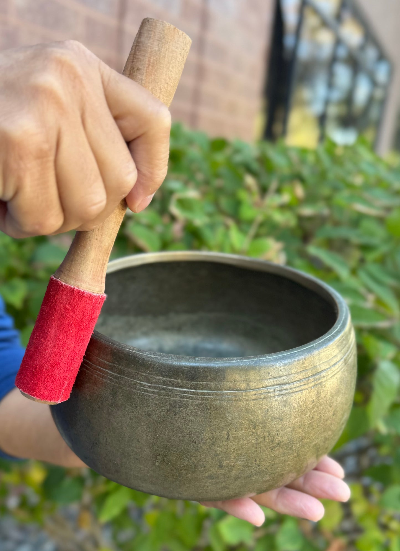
- In the real world, how long is the wooden mallet handle (inches)? Digits only.
= 5.1
- To pick up the wooden mallet handle, how wide is it across (inches)? Digits only.
= 1.0
- What's the camera's distance to the red suede wrapping (inches)? Digits only.
= 13.4
- How far does the wooden mallet @ (95, 244) extend at its longest (inches)? Digits only.
= 7.3
- The wooden mallet handle is how far from the camera (inches)? Digits only.
= 13.4
- How far should the jaws open to grab the red suede wrapping (inches)? Digits only.
= 1.0
